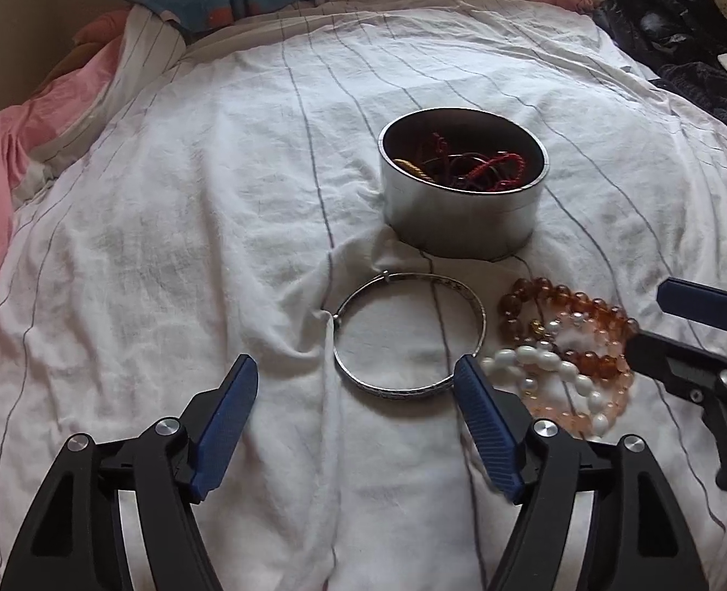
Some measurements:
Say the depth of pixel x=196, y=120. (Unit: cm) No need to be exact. 31 cm
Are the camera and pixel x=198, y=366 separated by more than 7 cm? yes
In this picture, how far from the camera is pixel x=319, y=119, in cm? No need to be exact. 27 cm
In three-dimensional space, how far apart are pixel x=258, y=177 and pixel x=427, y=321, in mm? 147 mm
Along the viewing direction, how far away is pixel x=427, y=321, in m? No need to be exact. 0.15 m
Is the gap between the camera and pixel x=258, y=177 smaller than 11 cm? no
